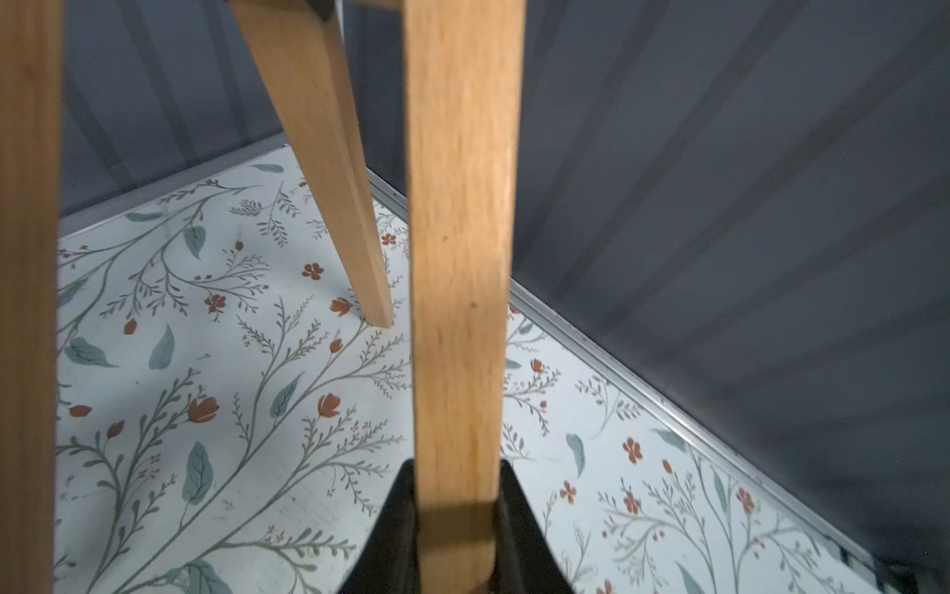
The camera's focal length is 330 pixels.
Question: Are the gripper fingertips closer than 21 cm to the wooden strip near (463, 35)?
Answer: Yep

